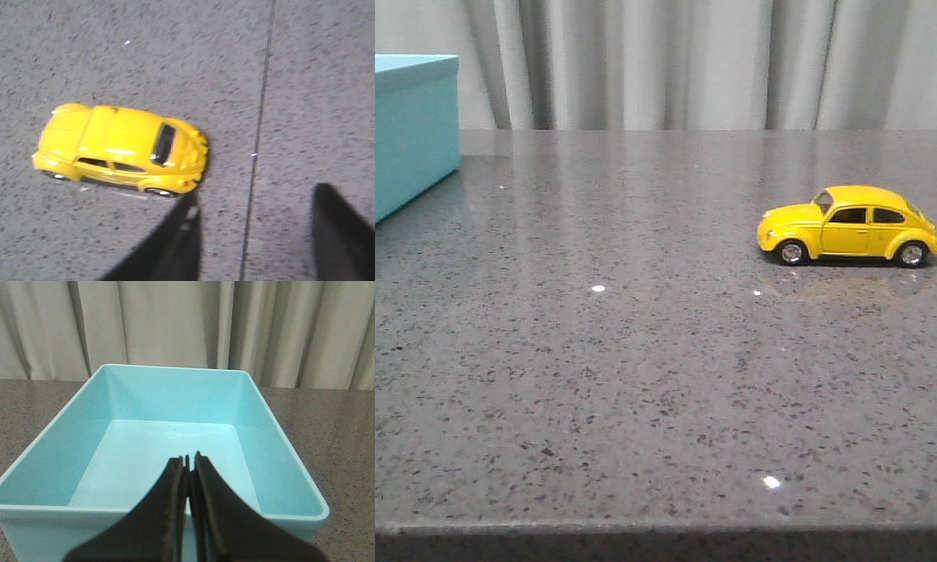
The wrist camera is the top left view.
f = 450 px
What forward distance along the tool axis separates the fingertips from the beetle at (122, 149)?

approx. 5.3 inches

Which direction, left or right, aligns the end effector with the beetle at (122, 149)?

left

